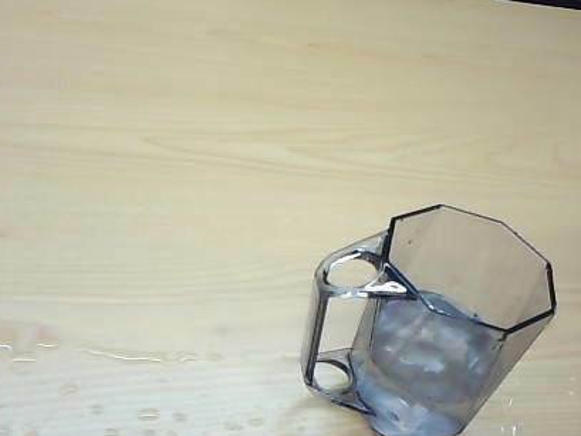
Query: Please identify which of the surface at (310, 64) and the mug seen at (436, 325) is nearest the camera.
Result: the mug seen at (436, 325)
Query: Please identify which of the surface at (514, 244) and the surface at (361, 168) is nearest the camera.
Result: the surface at (514, 244)
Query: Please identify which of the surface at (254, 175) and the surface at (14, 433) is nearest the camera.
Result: the surface at (14, 433)
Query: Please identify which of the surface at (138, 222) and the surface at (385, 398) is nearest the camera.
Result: the surface at (385, 398)
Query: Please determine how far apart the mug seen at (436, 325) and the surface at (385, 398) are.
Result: 6 cm
